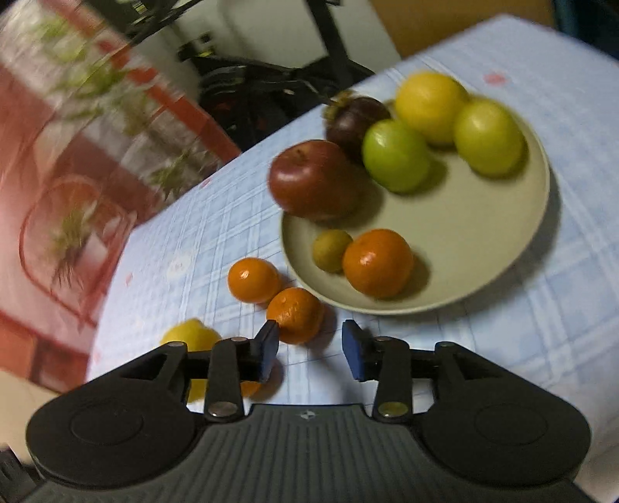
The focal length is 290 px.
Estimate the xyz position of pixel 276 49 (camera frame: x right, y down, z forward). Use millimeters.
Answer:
(-141, -919, 1045)

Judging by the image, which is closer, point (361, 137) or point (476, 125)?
point (476, 125)

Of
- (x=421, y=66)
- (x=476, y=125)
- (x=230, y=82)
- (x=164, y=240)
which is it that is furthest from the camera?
(x=230, y=82)

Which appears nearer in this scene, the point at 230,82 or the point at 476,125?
the point at 476,125

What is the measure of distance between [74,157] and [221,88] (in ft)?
2.052

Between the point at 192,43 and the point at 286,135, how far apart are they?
921 millimetres

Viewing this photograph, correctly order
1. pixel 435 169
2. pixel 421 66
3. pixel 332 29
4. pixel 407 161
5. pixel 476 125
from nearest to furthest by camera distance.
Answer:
1. pixel 476 125
2. pixel 407 161
3. pixel 435 169
4. pixel 421 66
5. pixel 332 29

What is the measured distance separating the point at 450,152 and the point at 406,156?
0.052 meters

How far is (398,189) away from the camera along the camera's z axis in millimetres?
178

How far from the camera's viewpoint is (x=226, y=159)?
114.0 cm

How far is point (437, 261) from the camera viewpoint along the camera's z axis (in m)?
0.155

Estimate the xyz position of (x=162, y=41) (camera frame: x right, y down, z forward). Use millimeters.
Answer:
(-758, -1118, 1047)

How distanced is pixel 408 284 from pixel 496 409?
4.49 inches

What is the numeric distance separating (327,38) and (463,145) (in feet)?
2.642

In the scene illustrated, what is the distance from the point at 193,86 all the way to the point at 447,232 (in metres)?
1.478

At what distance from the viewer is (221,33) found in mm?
1005

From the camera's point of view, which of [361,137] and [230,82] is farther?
[230,82]

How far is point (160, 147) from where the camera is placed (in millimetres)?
920

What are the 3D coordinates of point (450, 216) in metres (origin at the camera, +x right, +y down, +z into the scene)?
(0.089, -0.025, 0.163)

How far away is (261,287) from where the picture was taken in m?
0.201

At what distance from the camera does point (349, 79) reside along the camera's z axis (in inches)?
32.49

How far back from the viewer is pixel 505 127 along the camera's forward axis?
12.2cm

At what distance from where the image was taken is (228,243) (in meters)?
0.303
